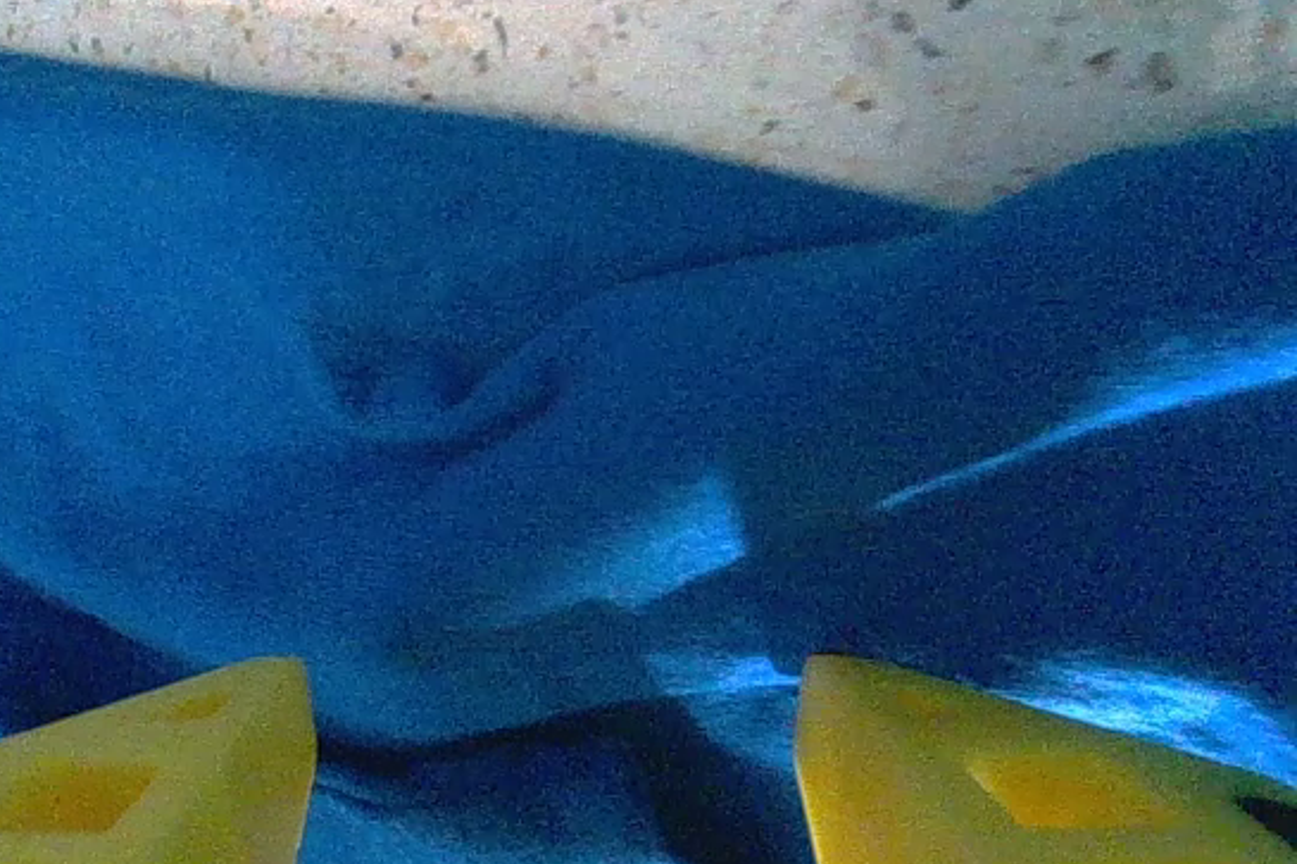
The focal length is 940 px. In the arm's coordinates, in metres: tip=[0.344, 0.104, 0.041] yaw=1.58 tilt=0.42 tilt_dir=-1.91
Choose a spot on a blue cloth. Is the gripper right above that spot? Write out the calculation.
Blue cloth: pixel (548, 432)
Where the gripper would land: (616, 599)
Gap right in the picture ≈ -0.009 m
Gap up in the picture ≈ 0.019 m
Picture right, in the arm's axes = (cos(yaw), sin(yaw)) = (cos(1.58), sin(1.58)) = (-0.009, 1.000)
Picture up, in the arm's axes = (-sin(yaw), cos(yaw)) = (-1.000, -0.009)
Move = gap right × picture right + gap up × picture up = -0.009 × (-0.009, 1.000) + 0.019 × (-1.000, -0.009) = (-0.019, -0.009) m
New position = tip + move = (0.344, 0.104) + (-0.019, -0.009) = (0.325, 0.095) m
Length of the move = √((-0.019)² + (-0.009)²) = 0.021 m
Lined up (within 0.02 m)? 0.021 ≥ 0.02, so no
